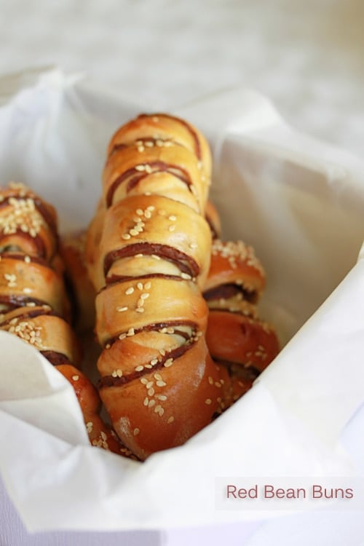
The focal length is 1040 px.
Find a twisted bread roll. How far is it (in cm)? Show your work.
Location: (153, 283)
Edges: (153, 117), (156, 449)
Size in the image = sqrt((156 - 153)^2 + (449 - 117)^2) = 332 px
Real size: about 11.5 cm
Depth = focal length * real size / size in the image = 1040 * 11.5 / 332 = 36.0 cm
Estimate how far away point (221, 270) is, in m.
0.404
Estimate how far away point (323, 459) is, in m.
0.304
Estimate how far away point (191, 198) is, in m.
0.389
